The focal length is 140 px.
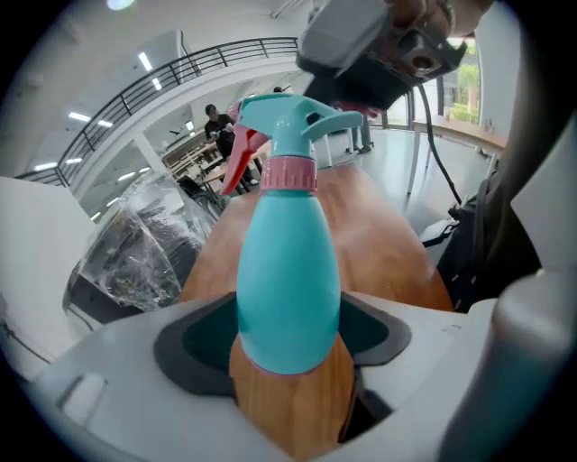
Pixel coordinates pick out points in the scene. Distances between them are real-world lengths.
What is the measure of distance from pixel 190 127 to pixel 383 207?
4.916m

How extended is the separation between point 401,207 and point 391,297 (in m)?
1.481

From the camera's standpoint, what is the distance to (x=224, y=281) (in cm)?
29.1

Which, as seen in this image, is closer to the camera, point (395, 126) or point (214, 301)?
point (214, 301)

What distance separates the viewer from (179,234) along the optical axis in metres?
0.459

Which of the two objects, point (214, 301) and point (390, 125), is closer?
point (214, 301)

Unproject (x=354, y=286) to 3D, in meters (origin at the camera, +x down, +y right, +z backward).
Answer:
(0.096, 0.108, -0.198)

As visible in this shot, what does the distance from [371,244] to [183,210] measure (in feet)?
2.254

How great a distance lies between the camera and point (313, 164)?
0.067 m

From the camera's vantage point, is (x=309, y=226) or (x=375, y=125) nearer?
(x=309, y=226)

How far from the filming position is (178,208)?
0.486 m

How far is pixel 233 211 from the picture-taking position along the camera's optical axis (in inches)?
20.94

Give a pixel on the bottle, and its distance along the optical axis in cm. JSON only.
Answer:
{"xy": [289, 280], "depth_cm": 6.0}

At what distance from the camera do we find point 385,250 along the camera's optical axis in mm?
218

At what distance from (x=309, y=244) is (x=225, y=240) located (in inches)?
15.77

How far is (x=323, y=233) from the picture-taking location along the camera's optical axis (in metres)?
0.067

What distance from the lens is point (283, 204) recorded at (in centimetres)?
6.5

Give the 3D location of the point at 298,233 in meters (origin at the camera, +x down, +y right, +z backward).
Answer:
(0.003, 0.005, -0.063)
